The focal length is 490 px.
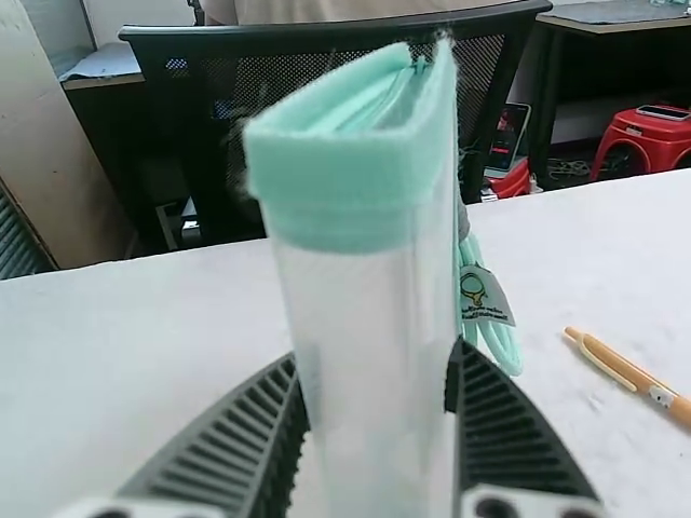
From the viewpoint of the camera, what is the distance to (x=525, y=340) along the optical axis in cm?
34.8

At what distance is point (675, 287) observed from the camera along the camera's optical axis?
383 millimetres

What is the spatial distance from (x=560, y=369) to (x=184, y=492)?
0.983 ft

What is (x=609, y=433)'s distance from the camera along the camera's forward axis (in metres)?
0.285

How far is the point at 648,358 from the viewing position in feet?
1.071

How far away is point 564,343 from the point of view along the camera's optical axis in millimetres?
343

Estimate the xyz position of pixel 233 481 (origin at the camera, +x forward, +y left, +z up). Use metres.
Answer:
(0.088, 0.018, -0.040)

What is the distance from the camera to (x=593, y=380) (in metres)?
0.317

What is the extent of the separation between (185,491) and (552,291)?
0.361 metres

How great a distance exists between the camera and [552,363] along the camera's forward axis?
0.330m

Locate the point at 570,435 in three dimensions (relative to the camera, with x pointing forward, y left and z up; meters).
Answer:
(0.286, -0.137, -0.105)

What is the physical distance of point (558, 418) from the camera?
29.6cm

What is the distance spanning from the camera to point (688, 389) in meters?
0.302

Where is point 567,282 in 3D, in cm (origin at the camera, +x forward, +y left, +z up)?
(39.6, -18.6, -2.2)

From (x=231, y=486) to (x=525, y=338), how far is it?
0.305m
